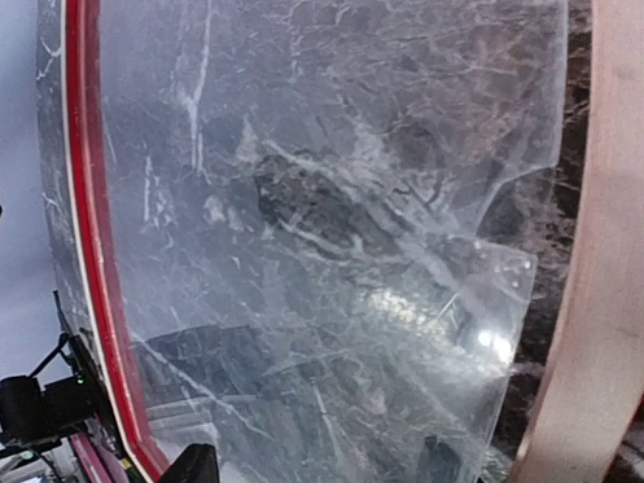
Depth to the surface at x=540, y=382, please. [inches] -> 3.3 in
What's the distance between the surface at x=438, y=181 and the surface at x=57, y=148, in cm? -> 43.5 cm
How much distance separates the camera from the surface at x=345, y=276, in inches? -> 4.8 in
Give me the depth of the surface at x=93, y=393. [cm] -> 49.8 cm
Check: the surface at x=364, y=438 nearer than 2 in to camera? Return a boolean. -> false
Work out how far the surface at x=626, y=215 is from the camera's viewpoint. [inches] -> 2.5 in
